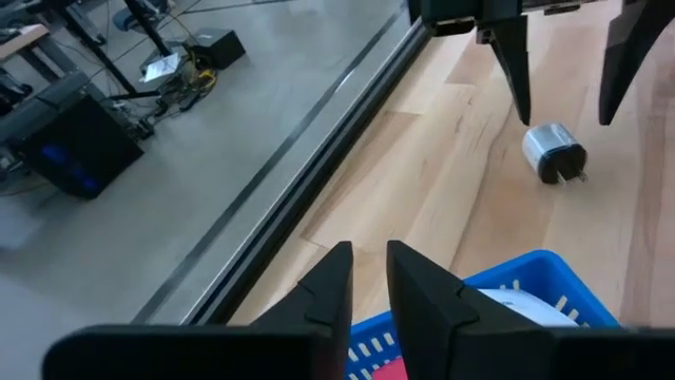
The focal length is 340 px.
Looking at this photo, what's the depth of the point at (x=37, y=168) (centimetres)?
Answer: I'd estimate 195.4 cm.
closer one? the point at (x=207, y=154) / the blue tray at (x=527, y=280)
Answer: It looks like the blue tray at (x=527, y=280) is nearer.
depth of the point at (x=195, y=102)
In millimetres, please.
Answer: I'd say 2564 mm.
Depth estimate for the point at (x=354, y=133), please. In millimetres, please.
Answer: It's about 346 mm away.
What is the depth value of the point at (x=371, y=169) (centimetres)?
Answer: The camera is 31.5 cm from the point at (x=371, y=169).
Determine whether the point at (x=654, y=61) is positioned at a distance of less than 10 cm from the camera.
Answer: Nope
